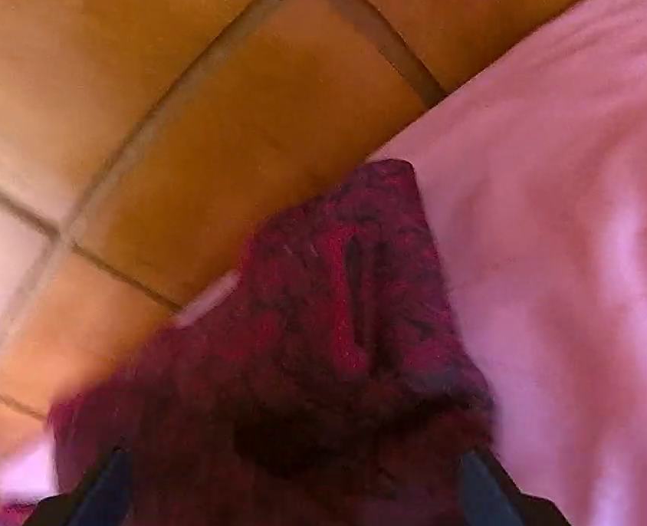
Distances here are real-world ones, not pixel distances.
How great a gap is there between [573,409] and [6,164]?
0.481m

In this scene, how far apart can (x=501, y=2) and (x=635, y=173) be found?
26.9 centimetres

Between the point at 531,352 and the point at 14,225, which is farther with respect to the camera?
the point at 14,225

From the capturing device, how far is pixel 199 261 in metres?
0.503

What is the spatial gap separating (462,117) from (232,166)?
223 millimetres

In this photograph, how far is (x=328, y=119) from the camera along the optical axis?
16.73 inches

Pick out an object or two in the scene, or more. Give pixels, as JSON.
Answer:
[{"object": "garment", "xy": [292, 468]}]

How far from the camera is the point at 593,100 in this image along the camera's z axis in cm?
22.1

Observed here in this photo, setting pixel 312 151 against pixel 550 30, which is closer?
pixel 550 30

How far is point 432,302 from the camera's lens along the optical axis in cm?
20.1

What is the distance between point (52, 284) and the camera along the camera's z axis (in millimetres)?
484

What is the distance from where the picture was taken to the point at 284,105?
16.07 inches

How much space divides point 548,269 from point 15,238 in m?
0.492

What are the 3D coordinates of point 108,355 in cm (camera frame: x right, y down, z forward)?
(-28.4, 11.7, 57.3)

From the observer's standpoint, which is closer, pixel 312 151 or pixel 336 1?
pixel 336 1

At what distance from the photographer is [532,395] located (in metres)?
0.166

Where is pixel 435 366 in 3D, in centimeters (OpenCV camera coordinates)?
(4.4, 4.0, 17.8)

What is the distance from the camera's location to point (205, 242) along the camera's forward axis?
1.608ft
